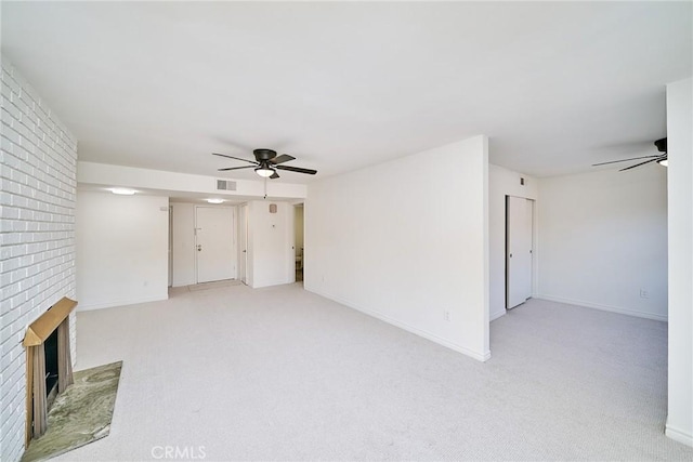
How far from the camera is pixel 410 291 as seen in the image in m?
3.80

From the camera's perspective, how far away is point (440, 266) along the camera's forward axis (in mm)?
3432

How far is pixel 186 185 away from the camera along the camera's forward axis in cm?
482

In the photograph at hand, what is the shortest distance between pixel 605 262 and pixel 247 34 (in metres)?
6.17

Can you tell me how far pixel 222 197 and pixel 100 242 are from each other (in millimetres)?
2178

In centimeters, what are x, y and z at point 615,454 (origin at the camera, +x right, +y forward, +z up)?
(169, 173, -141)

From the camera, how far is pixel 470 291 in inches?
122

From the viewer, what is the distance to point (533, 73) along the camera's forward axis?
5.77 ft

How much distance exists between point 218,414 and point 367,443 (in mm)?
1151

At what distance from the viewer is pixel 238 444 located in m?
1.82

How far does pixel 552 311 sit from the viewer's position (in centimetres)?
466

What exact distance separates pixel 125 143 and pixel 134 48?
2146mm

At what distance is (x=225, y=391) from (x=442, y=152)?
3393 millimetres

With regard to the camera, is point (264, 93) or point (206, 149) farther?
point (206, 149)

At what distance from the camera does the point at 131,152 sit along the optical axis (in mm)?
3496

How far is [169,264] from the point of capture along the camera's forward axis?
670 cm

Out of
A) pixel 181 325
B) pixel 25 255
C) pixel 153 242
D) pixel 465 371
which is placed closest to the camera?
pixel 25 255

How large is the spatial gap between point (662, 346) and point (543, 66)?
12.5ft

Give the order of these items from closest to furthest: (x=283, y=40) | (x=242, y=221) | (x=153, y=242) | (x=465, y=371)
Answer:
(x=283, y=40) < (x=465, y=371) < (x=153, y=242) < (x=242, y=221)

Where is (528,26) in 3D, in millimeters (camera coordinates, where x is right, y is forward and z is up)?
(894, 1351, 1002)

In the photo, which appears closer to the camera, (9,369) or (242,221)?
(9,369)

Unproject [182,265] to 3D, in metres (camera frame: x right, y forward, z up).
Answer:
(-4.03, 6.77, -0.85)

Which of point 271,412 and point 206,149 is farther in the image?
point 206,149
